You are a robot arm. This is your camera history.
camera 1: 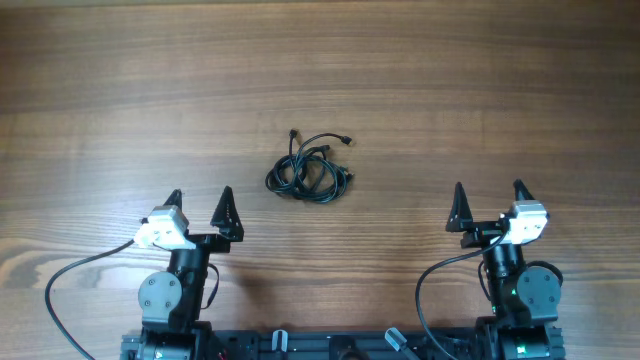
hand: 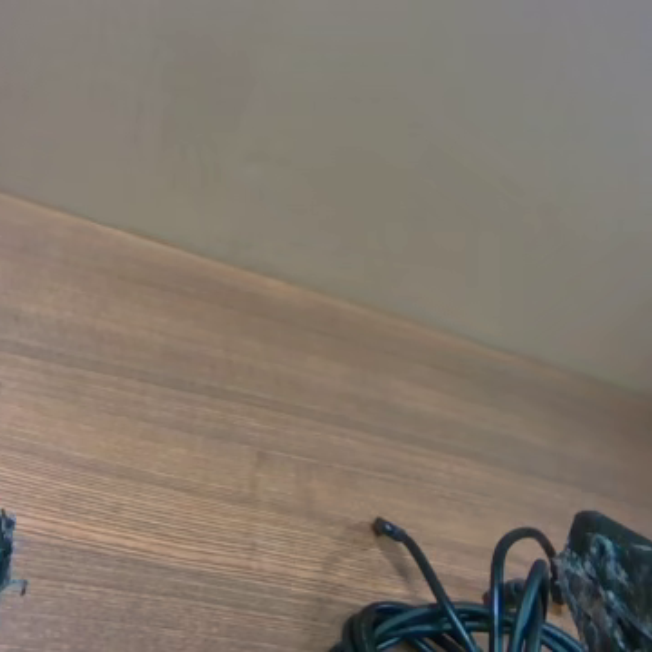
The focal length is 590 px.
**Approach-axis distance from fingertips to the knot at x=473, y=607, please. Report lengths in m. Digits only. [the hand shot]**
0.133

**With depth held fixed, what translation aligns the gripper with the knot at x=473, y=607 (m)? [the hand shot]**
right: 0.093, down: 0.186

